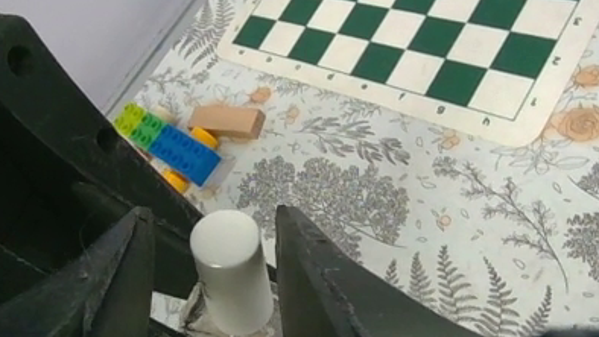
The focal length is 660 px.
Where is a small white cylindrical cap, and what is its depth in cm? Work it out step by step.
Pixel: (234, 287)
Edge pixels: (201, 279), (265, 266)
Size in pixels = √((265 − 201)² + (279 − 266)²) = 65 px
True size ≈ 1.4 cm
Depth = focal length × true size / size in pixels = 660 × 1.4 / 65 = 14.2 cm
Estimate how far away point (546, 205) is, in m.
0.439
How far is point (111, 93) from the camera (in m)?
0.797
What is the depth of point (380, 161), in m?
0.520
